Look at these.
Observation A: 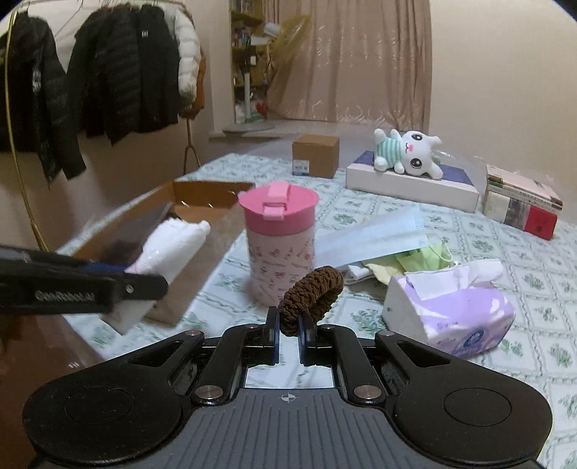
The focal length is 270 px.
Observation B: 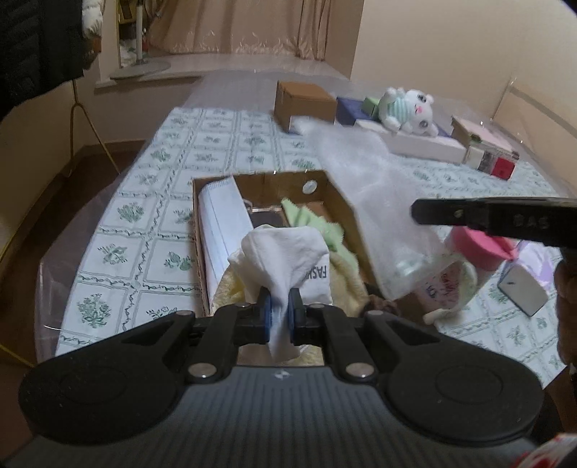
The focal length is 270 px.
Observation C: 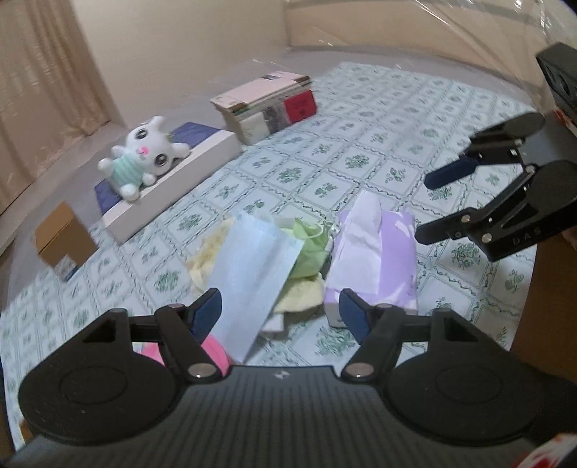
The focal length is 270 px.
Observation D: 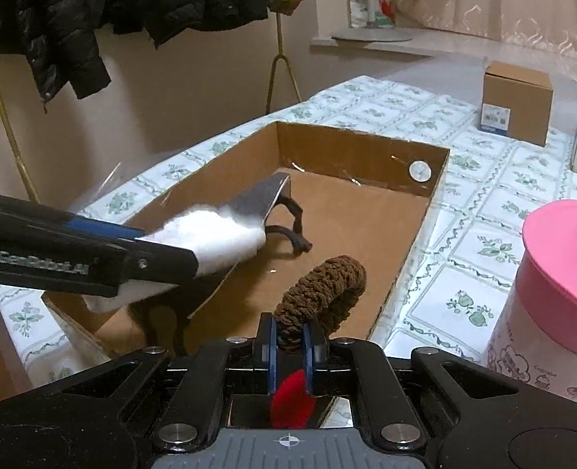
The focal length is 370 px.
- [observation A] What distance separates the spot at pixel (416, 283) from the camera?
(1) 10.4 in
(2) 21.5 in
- 1
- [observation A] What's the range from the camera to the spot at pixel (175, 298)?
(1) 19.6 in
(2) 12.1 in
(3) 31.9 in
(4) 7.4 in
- 2
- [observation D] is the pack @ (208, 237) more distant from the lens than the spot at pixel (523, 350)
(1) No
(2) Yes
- 2
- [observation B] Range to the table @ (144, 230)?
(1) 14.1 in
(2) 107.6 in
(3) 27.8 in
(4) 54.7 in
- 1
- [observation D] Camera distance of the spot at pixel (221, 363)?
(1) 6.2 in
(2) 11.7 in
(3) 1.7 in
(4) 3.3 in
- 4
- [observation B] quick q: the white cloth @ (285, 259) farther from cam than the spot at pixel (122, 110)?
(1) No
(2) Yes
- 1
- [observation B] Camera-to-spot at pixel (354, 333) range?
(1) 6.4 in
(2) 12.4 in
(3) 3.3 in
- 3
